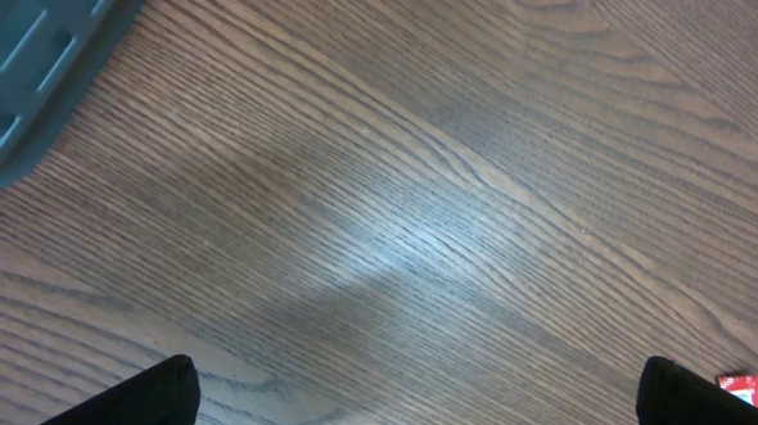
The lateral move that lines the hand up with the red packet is 233 millimeters right.
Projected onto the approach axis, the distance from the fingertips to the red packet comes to 137 millimeters.
